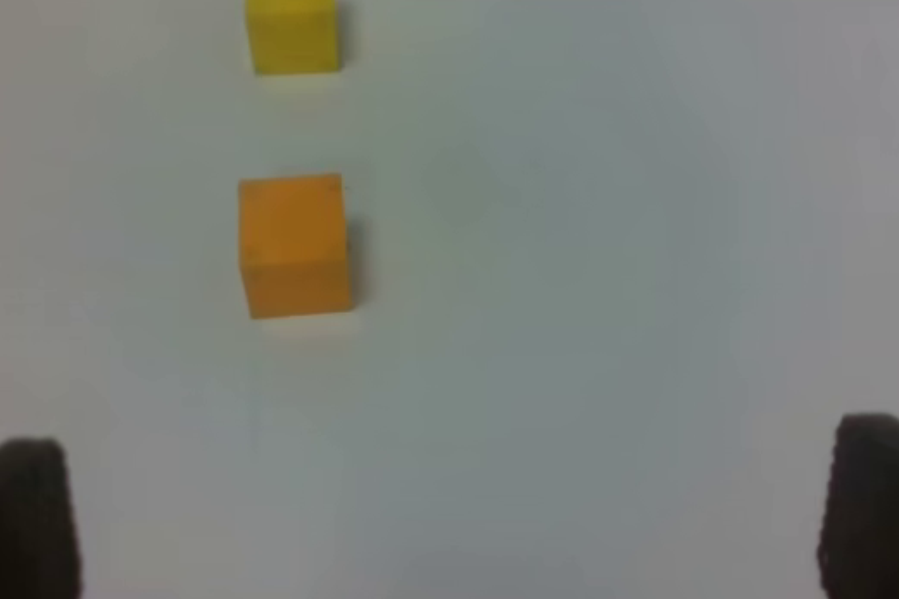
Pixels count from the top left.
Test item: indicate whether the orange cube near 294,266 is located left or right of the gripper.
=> left
